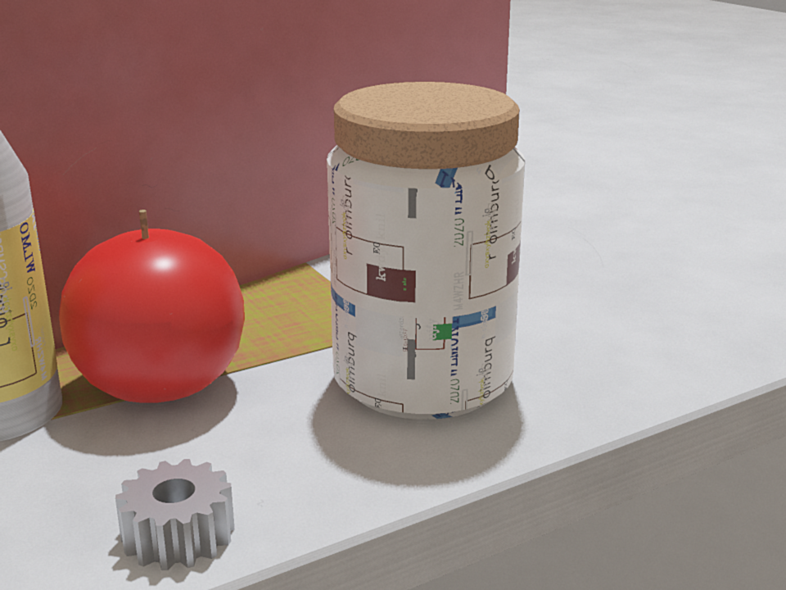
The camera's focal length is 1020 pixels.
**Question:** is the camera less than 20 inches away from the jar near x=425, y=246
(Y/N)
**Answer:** Y

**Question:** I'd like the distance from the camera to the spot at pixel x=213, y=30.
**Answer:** From where the picture was taken, the spot at pixel x=213, y=30 is about 16.9 inches away.

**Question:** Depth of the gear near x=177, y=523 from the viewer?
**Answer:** In camera coordinates, the gear near x=177, y=523 has a depth of 11.5 inches.

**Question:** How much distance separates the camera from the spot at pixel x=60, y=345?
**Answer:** Along the camera's viewing axis, the spot at pixel x=60, y=345 is 16.6 inches out.

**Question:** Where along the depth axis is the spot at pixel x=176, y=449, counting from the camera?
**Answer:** The picture puts the spot at pixel x=176, y=449 at a depth of 13.9 inches.

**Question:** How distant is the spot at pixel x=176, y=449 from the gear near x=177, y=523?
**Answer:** The gear near x=177, y=523 and the spot at pixel x=176, y=449 are 2.5 inches apart.

